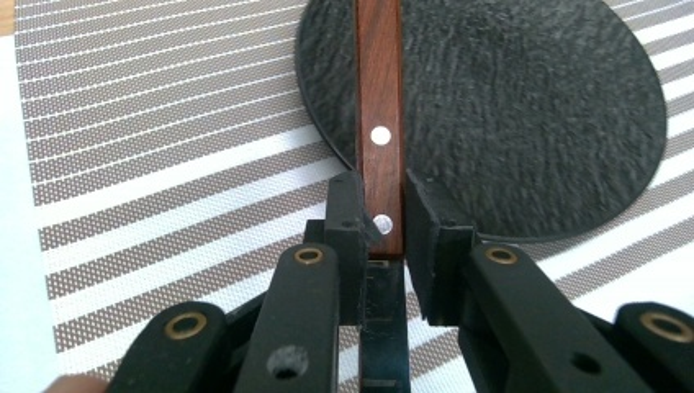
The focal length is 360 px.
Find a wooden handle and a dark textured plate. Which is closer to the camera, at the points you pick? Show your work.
Wooden handle: pixel (378, 41), depth: about 9.9 cm
Dark textured plate: pixel (536, 125), depth: about 20.0 cm
Comparison: 9.9 < 20.0
Closer to the camera: wooden handle
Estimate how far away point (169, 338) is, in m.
0.056
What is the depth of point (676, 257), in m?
0.189
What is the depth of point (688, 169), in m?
0.211
